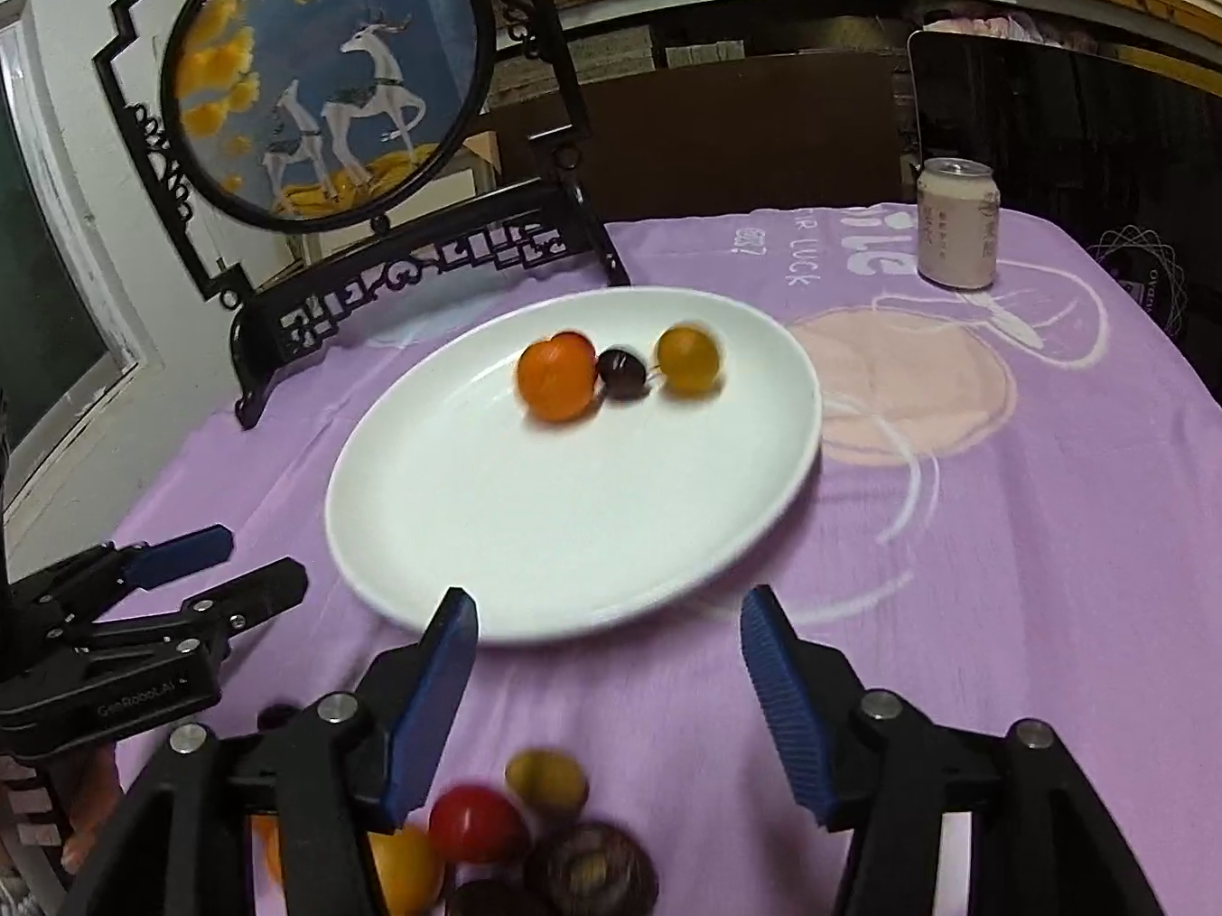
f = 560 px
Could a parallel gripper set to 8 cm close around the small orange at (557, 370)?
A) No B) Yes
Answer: B
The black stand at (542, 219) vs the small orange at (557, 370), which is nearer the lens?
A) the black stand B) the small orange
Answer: B
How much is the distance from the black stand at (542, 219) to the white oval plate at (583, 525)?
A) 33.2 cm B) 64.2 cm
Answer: A
